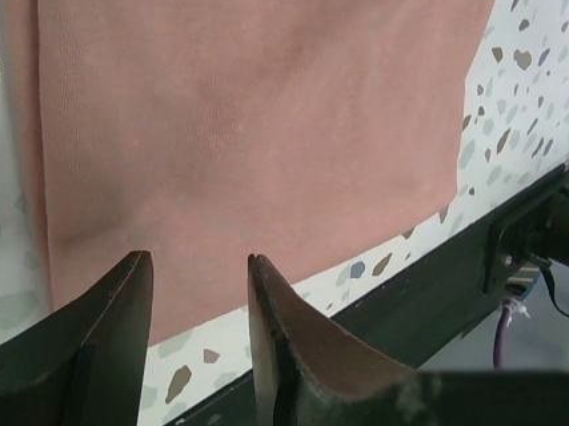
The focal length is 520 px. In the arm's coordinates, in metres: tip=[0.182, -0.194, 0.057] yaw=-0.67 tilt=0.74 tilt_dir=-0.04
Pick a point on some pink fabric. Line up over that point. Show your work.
Pink fabric: pixel (243, 31)
Spot straight below the gripper: (133, 208)
Error right in the picture ≈ 0.044 m
Error up in the picture ≈ 0.055 m
Picture right, in the arm's axes = (cos(yaw), sin(yaw)) = (cos(-0.67), sin(-0.67)) = (0.784, -0.621)
Picture up, in the arm's axes = (-sin(yaw), cos(yaw)) = (0.621, 0.784)
Move = error right × picture right + error up × picture up = 0.044 × (0.784, -0.621) + 0.055 × (0.621, 0.784) = (0.069, 0.016) m
Goal = tip + move = (0.182, -0.194) + (0.069, 0.016) = (0.251, -0.178) m
Length of the move = √(0.069² + 0.016²) = 0.071 m
Lined up to begin with (within 0.02 m)? 0.071 ≥ 0.02, so no
